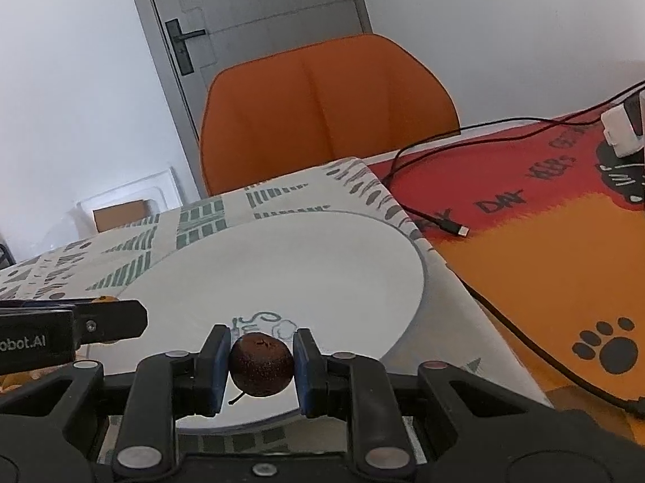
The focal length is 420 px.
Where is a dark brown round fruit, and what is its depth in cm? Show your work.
Position in the image: (260, 365)
Opposite edges: (259, 332), (263, 397)
Size in pixels = sqrt((263 - 259)^2 + (397 - 332)^2) = 65 px
Physical size ≈ 1.9 cm
Depth = focal length * physical size / size in pixels = 420 * 1.9 / 65 = 12.3 cm
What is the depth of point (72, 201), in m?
1.74
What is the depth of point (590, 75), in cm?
55.0
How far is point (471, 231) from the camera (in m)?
0.31
